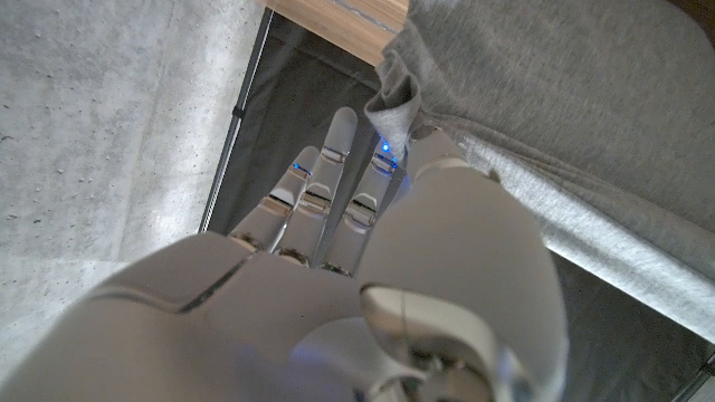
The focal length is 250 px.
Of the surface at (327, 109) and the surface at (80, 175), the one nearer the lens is the surface at (80, 175).
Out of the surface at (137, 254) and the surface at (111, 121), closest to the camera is the surface at (111, 121).
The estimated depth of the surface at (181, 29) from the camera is 56.1 centimetres.
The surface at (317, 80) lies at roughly 67.9 centimetres from the camera.
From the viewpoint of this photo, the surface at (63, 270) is 53.5 centimetres away.
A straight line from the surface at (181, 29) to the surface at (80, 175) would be 35.6 centimetres long.
